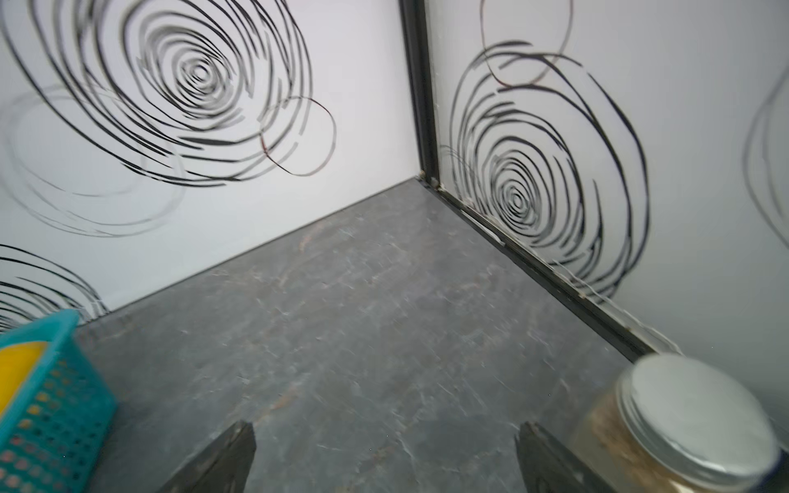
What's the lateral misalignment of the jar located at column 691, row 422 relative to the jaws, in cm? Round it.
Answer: That's 12 centimeters to the right.
